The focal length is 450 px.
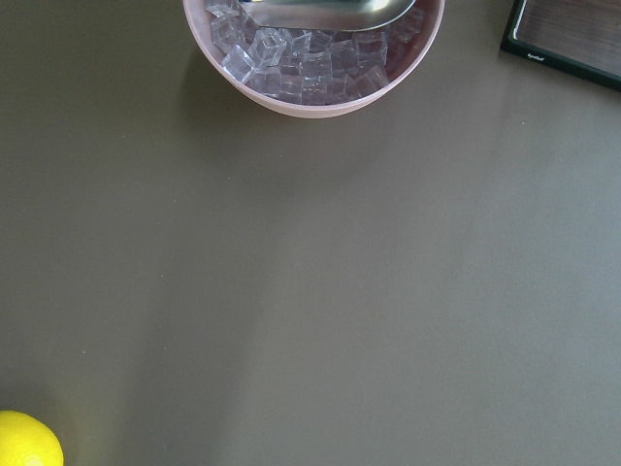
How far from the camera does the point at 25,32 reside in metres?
0.425

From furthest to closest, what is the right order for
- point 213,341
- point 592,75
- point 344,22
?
point 592,75 → point 213,341 → point 344,22

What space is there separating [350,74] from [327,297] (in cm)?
19.3

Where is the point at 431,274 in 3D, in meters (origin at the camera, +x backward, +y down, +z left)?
(-0.410, 0.039, -0.109)

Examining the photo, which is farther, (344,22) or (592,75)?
(592,75)

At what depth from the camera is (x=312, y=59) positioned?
1.209ft

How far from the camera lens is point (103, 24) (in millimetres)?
427

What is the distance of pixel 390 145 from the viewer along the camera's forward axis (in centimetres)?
42.2

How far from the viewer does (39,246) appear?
1.323ft

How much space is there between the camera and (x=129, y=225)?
0.407 metres

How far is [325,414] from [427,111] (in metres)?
0.293

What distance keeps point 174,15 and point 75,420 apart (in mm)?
382

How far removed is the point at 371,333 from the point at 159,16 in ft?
1.177

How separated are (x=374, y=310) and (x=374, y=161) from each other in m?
0.137

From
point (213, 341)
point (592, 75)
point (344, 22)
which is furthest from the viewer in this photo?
point (592, 75)

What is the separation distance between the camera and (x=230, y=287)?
0.404 meters

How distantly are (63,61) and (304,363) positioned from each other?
1.180 ft

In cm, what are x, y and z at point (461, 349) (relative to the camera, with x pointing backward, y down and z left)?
(-40.3, 10.6, -13.4)

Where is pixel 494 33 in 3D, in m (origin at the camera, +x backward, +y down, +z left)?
(-0.437, -0.193, -0.178)

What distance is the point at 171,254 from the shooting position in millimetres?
406

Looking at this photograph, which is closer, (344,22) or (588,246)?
(344,22)

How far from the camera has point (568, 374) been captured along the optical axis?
0.403 meters
